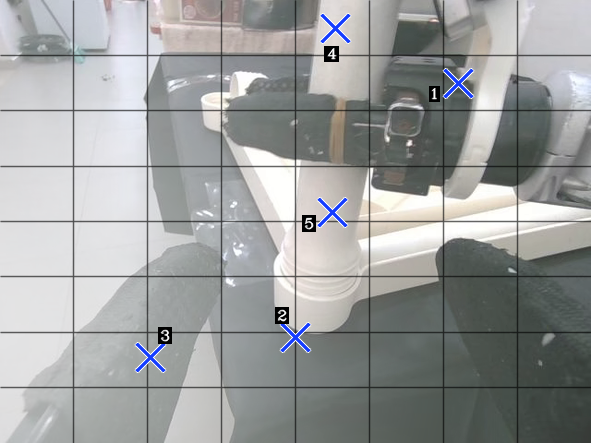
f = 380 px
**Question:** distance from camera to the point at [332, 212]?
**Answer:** 201 mm.

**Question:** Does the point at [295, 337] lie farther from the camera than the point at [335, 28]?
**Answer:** Yep.

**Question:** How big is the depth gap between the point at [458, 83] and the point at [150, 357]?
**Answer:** 76 mm.

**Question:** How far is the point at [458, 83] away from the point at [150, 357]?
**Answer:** 138 mm.

